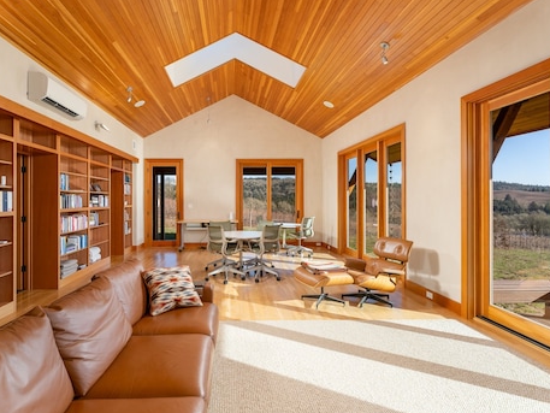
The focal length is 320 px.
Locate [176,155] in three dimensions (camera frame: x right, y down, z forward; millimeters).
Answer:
(-2746, -1390, 8480)

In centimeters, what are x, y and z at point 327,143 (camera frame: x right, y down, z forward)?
(132, -166, 859)

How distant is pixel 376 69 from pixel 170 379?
4.60 meters

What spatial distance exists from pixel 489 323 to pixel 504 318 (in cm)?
15

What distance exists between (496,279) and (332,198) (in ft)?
15.8

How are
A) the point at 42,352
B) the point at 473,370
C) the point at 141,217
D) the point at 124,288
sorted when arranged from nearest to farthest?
the point at 42,352 → the point at 124,288 → the point at 473,370 → the point at 141,217

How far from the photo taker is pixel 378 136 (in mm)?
5849

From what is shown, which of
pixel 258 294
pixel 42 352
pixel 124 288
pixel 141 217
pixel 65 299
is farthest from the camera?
pixel 141 217

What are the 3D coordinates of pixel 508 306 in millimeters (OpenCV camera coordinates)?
(2275, 981, 3529)

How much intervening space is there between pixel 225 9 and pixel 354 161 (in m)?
4.32

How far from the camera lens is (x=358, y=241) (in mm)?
7038

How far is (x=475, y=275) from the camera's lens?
381 cm

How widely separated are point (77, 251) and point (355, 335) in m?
4.57

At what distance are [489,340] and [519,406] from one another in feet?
3.60

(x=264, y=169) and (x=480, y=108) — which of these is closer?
(x=480, y=108)

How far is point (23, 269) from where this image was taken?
432cm

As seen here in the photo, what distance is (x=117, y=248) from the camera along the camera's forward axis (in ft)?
23.3

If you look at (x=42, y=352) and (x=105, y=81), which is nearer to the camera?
(x=42, y=352)

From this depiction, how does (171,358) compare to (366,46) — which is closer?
(171,358)

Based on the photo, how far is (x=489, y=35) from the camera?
3.46 m

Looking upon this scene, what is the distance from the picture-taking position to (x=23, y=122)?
3663mm

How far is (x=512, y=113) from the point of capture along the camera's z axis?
3.51m

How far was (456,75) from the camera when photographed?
3.94m
